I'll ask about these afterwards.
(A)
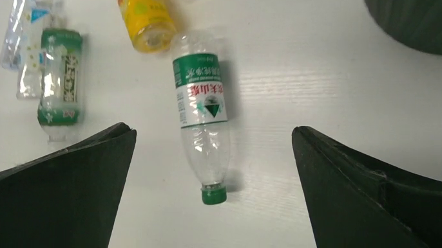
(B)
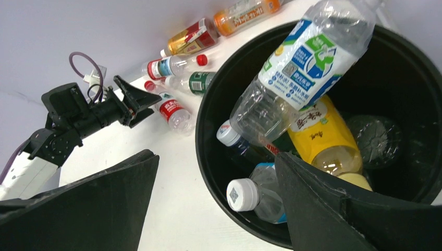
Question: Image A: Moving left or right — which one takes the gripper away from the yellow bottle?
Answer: Right

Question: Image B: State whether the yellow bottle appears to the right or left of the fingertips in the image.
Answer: Right

